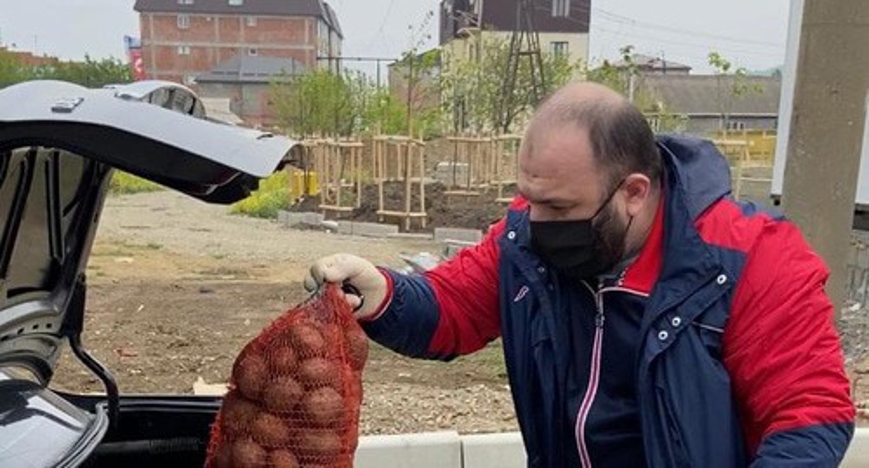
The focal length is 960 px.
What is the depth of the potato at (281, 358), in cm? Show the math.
Edge pixels: (285, 341), (285, 375)
Physical size ≈ 7.0 cm
Size in pixels = 375 - 341 = 34 px
Depth = focal length · physical size / size in pixels = 960 · 7.0 / 34 = 197.6 cm
